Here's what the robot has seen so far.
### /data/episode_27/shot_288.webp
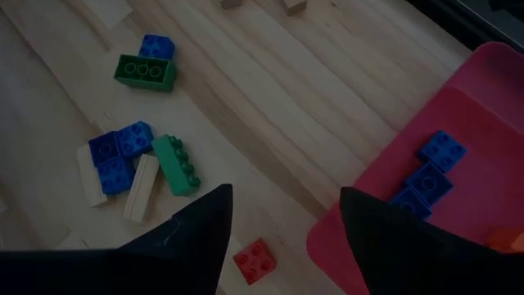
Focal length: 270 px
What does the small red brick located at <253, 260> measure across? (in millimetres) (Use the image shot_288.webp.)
35 mm
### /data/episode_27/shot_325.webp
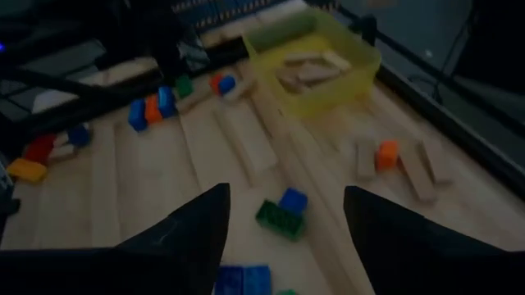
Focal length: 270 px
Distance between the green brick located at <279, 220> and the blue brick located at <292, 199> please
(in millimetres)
36 mm
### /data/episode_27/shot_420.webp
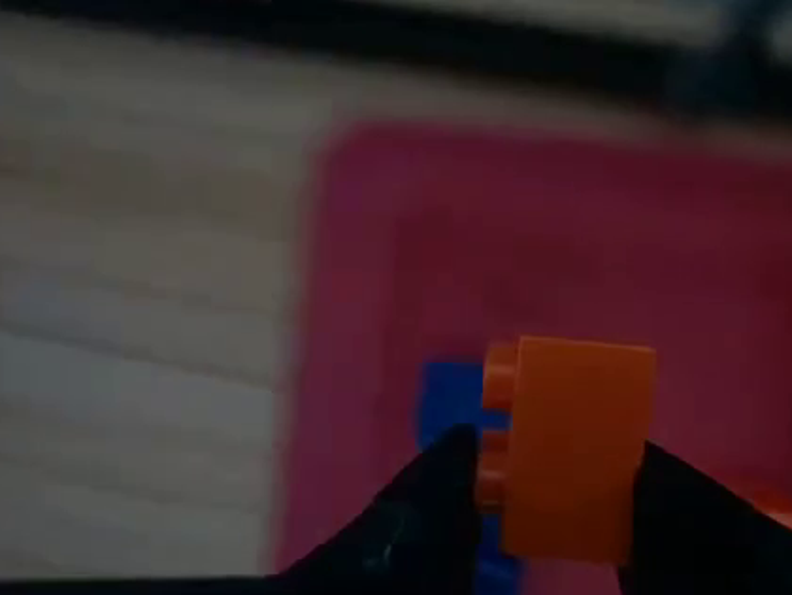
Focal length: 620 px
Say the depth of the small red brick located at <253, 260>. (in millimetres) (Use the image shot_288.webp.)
263 mm
